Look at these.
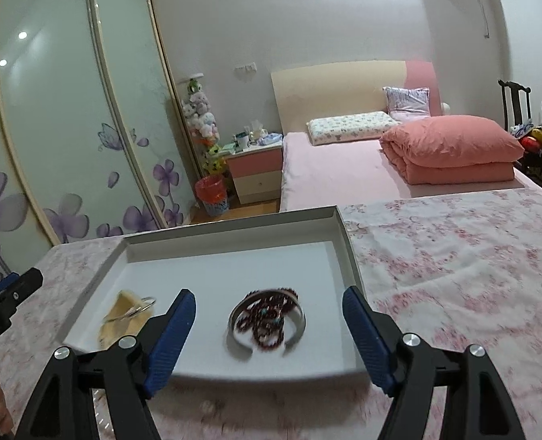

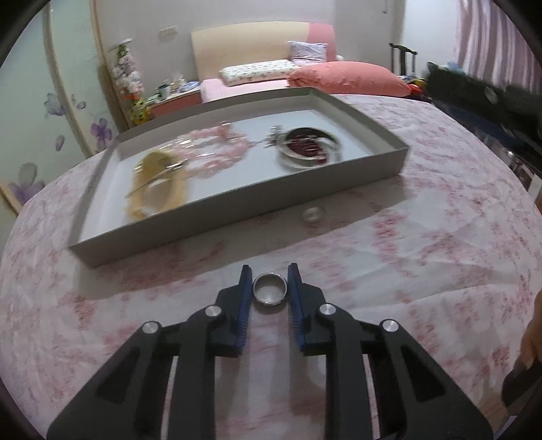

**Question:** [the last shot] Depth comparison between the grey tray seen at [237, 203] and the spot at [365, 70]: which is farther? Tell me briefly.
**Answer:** The spot at [365, 70] is deeper.

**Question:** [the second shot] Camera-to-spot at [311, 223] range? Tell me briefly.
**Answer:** 15.3 cm, roughly.

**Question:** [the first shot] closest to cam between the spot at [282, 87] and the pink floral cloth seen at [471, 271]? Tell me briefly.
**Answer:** I'd say the pink floral cloth seen at [471, 271].

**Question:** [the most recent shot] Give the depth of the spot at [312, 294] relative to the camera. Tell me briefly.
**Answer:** Maybe 8.7 cm.

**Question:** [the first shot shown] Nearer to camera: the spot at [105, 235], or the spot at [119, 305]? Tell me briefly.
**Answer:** The spot at [119, 305] sits closer.

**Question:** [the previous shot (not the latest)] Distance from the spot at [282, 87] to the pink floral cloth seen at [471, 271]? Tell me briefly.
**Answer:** They're about 199.9 cm apart.

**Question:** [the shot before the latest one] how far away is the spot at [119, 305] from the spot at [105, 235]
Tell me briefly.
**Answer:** 116.6 cm or so.

